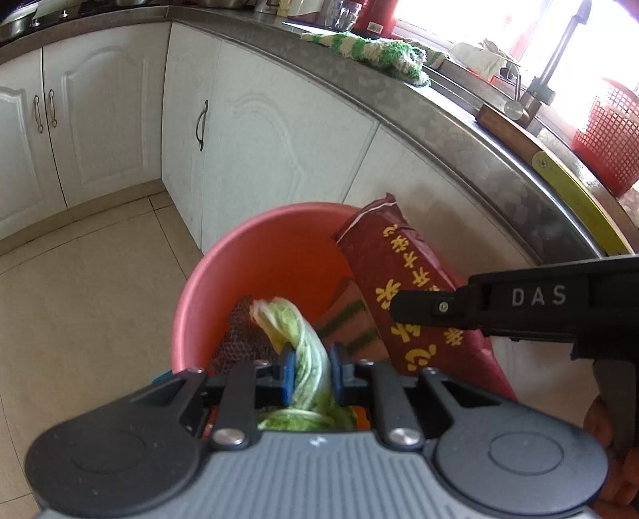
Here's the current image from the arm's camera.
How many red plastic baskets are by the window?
There is one red plastic basket by the window.
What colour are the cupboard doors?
The cupboard doors are white.
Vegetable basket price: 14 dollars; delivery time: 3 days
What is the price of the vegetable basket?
14 dollars
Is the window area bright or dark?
Very bright, overexposed
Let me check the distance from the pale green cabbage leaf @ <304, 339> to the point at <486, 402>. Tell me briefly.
Estimated: 0.079 m.
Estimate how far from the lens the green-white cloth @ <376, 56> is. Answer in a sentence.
That's 0.198 m.
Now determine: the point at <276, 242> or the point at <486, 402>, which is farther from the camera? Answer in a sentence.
The more distant is the point at <276, 242>.
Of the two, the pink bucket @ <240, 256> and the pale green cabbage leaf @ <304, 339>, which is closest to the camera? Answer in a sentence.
It's the pale green cabbage leaf.
